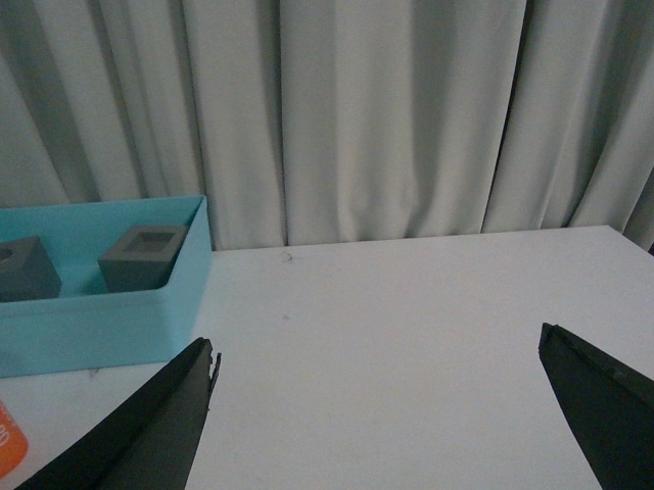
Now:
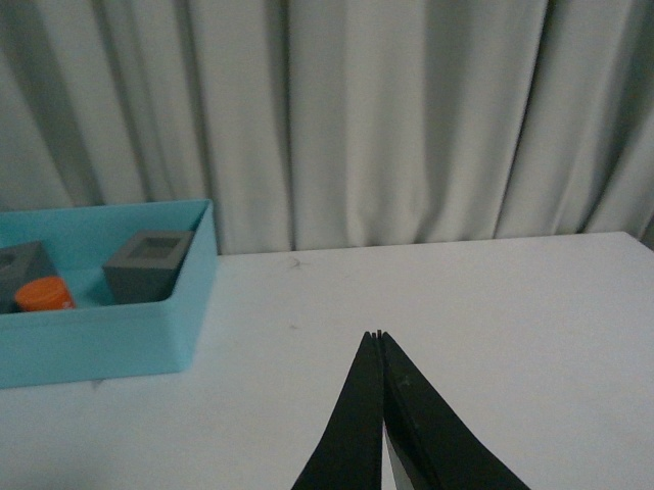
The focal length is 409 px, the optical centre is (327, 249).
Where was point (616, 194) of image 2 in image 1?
[599, 189]
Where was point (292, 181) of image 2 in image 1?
[284, 177]
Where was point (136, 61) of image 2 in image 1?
[131, 60]
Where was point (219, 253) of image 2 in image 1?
[213, 249]
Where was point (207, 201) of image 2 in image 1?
[201, 197]
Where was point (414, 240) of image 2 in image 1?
[404, 235]
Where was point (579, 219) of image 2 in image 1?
[564, 214]
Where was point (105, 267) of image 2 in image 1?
[101, 261]
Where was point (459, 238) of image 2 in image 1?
[448, 232]
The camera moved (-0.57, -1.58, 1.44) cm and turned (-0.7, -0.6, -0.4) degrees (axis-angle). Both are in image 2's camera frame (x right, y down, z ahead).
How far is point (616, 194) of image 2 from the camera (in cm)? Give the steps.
Same point in image 1: (599, 189)
Lens distortion: small
Without the rotation = (599, 189) rotated by (0.7, 0.6, 0.4) degrees = (606, 185)
Disparity in x = 606 - 616 = -10 px
Pixels from centre = 606 - 327 = 279 px
Depth = (focal length * move right - pixels from centre * move ahead) / disparity = (409 * (-0.57) - 279 * 1.44) / (-10) = (-233.13 - 401.76) / (-10) = -634.89 / (-10) = 63.5 cm
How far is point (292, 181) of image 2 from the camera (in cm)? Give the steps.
Same point in image 1: (284, 177)
Lens distortion: small
Without the rotation = (284, 177) rotated by (0.7, 0.6, 0.4) degrees = (289, 172)
Disparity in y = 172 - 181 = -9 px, too small to triangulate
Depth ~ 58.1 cm
